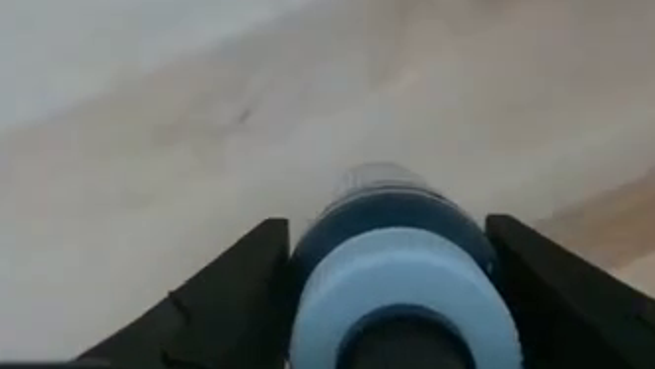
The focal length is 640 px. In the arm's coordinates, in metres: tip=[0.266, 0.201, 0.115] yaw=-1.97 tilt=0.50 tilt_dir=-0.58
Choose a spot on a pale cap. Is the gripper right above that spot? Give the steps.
Pale cap: at (405, 275)
Where the gripper would land: (394, 250)
Gap right in the picture ≈ -0.005 m
Gap up in the picture ≈ -0.002 m
Picture right, in the arm's axes = (cos(yaw), sin(yaw)) = (cos(-1.97), sin(-1.97)) = (-0.389, -0.921)
Picture up, in the arm's axes = (-sin(yaw), cos(yaw)) = (0.921, -0.389)
Move = gap right * picture right + gap up * picture up = -0.005 * (-0.389, -0.921) + (-0.002) * (0.921, -0.389) = (0.000, 0.005) m
Target = tip + move = (0.266, 0.201) + (0.000, 0.005) = (0.266, 0.206) m
Distance to move = sqrt(0.000^2 + 0.005^2) = 0.005 m
Lined up (within 0.02 m)? 0.005 < 0.02, so yes
